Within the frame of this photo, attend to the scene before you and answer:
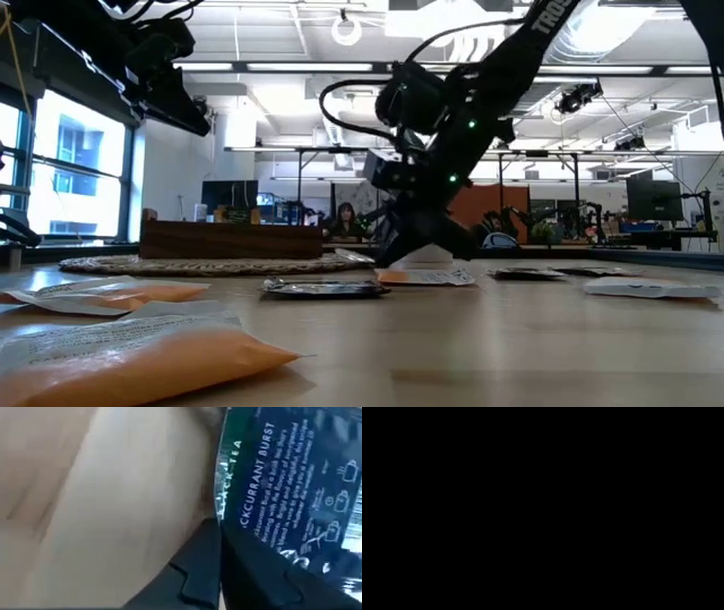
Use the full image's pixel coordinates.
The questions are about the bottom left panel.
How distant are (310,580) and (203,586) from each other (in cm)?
2.1

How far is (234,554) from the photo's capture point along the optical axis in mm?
85

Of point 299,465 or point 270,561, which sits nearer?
point 270,561

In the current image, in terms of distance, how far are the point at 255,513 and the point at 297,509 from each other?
1.4 centimetres

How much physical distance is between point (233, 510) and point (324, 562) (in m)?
0.034

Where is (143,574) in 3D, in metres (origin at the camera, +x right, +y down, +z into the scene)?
(-0.010, 0.018, 0.101)

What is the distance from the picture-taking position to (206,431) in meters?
0.109

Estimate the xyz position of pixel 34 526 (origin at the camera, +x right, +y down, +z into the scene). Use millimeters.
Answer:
(-36, 4, 89)

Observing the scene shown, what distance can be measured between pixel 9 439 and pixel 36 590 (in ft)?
0.123

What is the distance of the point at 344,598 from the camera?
6.3 cm

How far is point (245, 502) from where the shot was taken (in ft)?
0.340

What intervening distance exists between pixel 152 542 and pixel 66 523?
0.080 feet

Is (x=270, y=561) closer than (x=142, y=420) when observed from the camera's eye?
Yes

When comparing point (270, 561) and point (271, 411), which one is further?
point (271, 411)

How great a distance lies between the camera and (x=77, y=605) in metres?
0.094

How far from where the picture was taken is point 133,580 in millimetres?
100

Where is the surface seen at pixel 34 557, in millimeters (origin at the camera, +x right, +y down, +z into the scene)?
(-36, 12, 89)

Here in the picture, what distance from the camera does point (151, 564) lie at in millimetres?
102

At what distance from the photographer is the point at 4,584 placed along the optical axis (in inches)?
3.40

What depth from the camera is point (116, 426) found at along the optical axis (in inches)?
3.82
